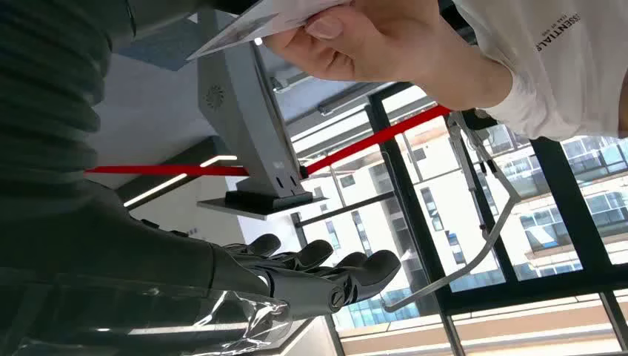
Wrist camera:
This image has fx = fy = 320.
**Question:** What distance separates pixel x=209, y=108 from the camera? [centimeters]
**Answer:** Around 126cm.

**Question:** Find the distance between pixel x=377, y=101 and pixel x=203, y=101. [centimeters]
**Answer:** Around 234cm.

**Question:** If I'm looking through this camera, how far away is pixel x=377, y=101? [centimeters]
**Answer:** Around 328cm.

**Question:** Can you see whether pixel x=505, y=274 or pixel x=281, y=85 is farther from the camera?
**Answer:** Pixel x=505, y=274.

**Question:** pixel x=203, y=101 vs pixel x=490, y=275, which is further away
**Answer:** Pixel x=490, y=275.

